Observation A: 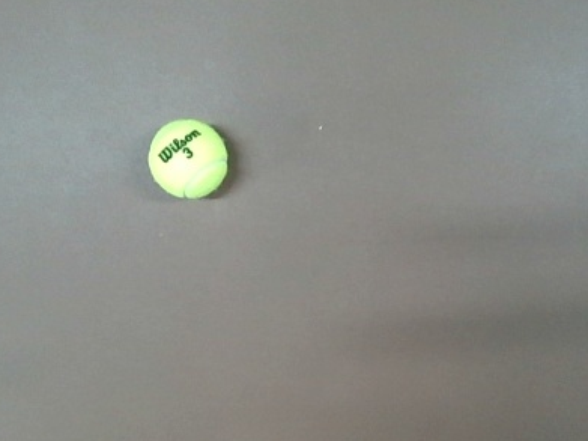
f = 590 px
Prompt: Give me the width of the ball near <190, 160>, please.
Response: 68 mm.

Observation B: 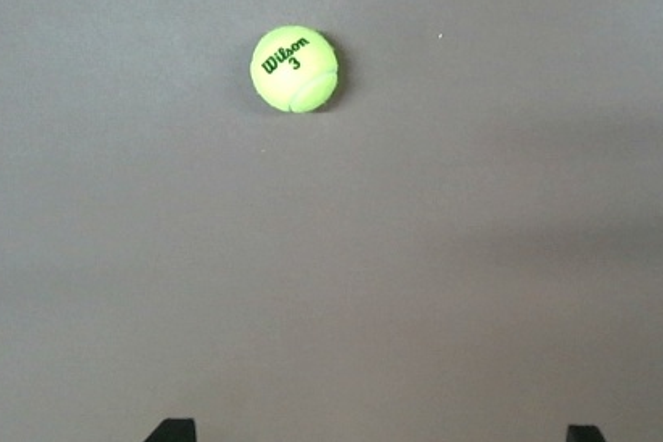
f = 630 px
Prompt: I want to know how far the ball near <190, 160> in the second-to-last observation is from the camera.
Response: 495 mm.

